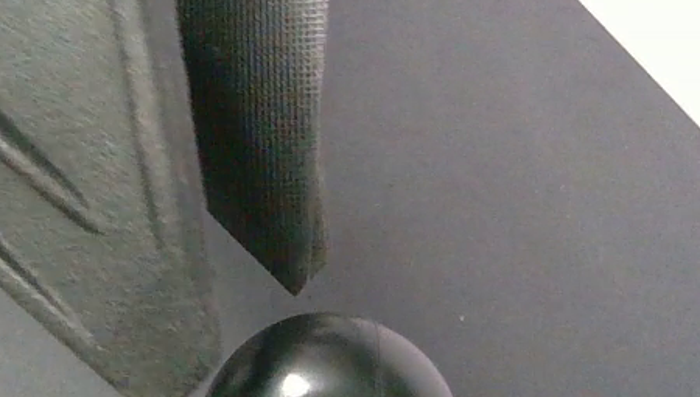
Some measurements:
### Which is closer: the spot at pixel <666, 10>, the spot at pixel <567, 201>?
Comparing the spot at pixel <666, 10> and the spot at pixel <567, 201>, the smaller distance from the camera belongs to the spot at pixel <567, 201>.

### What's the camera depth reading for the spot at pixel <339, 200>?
The camera's distance to the spot at pixel <339, 200> comes out to 44.2 cm.

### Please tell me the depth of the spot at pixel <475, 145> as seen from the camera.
The distance between the lens and the spot at pixel <475, 145> is 52.0 cm.

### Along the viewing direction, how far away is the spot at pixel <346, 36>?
From the lens, the spot at pixel <346, 36> is about 53.9 cm away.

